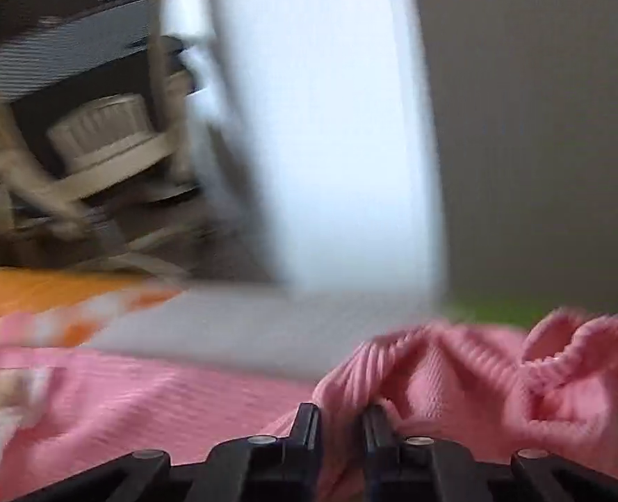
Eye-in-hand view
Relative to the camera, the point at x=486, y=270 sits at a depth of 609 millimeters.
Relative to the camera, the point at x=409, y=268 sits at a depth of 649 millimeters.
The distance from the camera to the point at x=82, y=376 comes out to 209 millimeters.
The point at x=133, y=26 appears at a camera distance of 1005 millimeters.
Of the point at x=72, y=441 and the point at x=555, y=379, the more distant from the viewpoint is the point at x=72, y=441.
